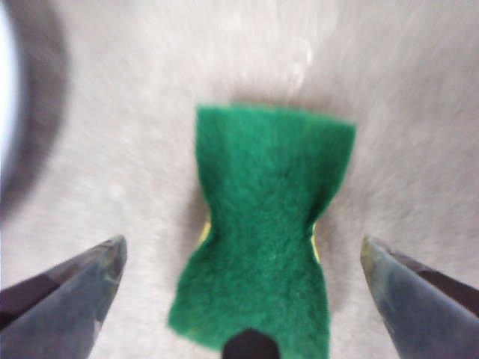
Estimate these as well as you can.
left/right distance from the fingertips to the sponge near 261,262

Right: 0.7 centimetres

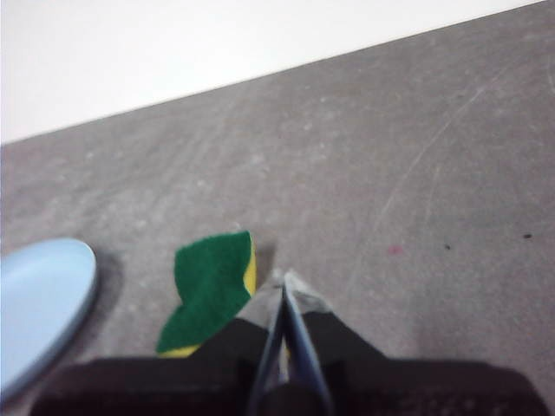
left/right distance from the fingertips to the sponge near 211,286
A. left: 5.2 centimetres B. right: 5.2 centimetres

A

